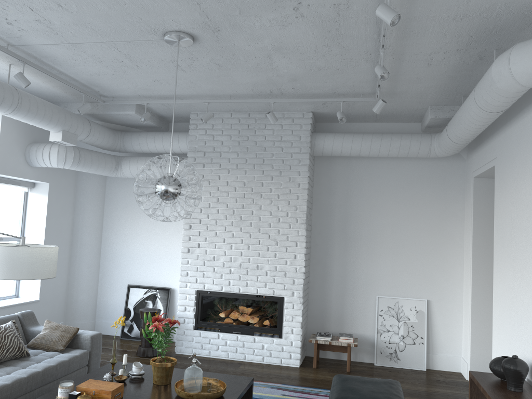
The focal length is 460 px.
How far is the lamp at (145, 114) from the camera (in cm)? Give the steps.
Opposite edges: (147, 103), (141, 121)
Real span ~ 23.5 cm
Span in pixels = sqrt((147 - 141)**2 + (121 - 103)**2) = 19 px
Depth = focal length * real span / span in pixels = 460 * 23.5 / 19 = 568.9 cm
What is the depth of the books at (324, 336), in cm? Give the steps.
Opposite edges: (316, 335), (331, 336)
Real span ~ 19.2 cm
Span in pixels = sqrt((331 - 316)**2 + (336 - 335)**2) = 15 px
Depth = focal length * real span / span in pixels = 460 * 19.2 / 15 = 588.8 cm
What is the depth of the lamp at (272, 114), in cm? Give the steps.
Opposite edges: (271, 103), (276, 122)
Real span ~ 23.2 cm
Span in pixels = sqrt((276 - 271)**2 + (122 - 103)**2) = 20 px
Depth = focal length * real span / span in pixels = 460 * 23.2 / 20 = 533.6 cm
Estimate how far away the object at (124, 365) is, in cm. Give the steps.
Opposite edges: (124, 354), (124, 375)
Real span ~ 17.7 cm
Span in pixels = 375 - 354 = 21 px
Depth = focal length * real span / span in pixels = 460 * 17.7 / 21 = 387.7 cm
